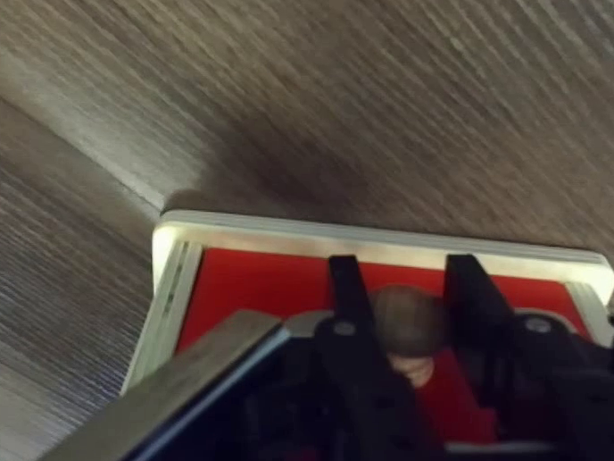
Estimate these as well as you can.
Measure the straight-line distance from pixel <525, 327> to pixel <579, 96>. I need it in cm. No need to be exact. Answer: 9
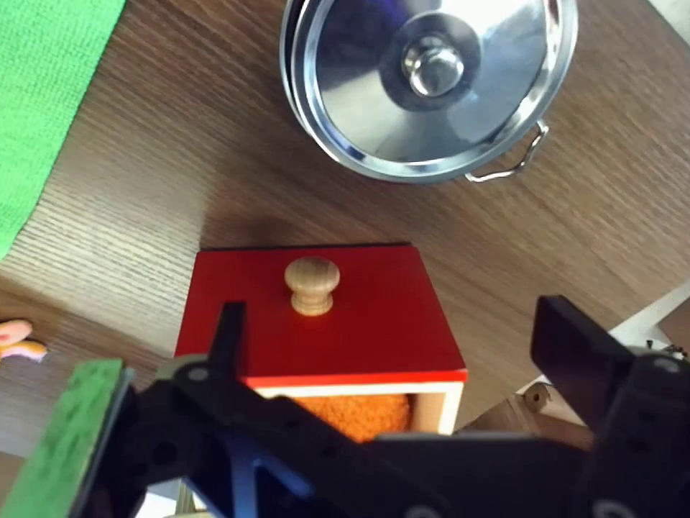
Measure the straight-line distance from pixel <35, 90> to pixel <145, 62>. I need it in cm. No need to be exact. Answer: 5
